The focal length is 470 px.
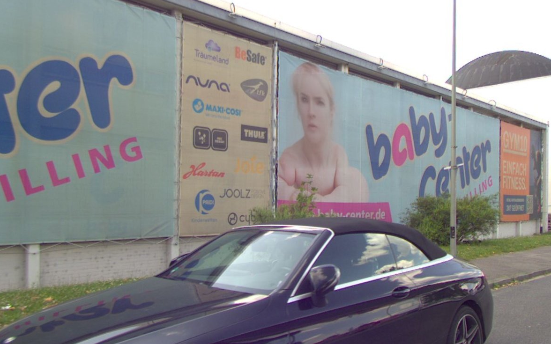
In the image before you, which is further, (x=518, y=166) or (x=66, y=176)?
(x=518, y=166)

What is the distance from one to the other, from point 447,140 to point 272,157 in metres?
12.3

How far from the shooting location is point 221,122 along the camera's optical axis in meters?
14.1

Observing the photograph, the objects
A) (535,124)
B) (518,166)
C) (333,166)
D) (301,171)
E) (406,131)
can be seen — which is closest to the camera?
(301,171)

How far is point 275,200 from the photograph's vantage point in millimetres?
15437

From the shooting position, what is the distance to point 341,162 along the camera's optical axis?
1807 centimetres

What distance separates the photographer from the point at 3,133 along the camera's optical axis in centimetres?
995

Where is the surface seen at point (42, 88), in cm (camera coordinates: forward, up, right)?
(1056, 185, -536)

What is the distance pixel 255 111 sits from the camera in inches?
595

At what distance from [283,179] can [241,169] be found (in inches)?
72.4

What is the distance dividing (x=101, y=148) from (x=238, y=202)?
4610 mm

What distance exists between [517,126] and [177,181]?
25277 millimetres

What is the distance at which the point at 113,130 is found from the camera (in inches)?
461

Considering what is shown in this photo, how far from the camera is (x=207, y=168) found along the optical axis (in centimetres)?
1372

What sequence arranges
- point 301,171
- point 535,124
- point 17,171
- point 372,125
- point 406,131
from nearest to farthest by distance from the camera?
1. point 17,171
2. point 301,171
3. point 372,125
4. point 406,131
5. point 535,124

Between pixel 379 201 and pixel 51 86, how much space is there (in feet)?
44.2

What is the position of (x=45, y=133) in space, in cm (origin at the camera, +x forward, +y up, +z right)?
(1055, 85, -532)

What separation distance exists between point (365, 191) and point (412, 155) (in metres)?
3.82

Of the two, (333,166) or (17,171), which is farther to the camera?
(333,166)

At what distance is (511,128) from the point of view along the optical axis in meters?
29.7

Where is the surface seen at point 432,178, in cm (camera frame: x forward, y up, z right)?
(2273, -31, 750)

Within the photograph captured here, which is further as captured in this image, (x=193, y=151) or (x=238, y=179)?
(x=238, y=179)

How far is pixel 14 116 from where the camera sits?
399 inches
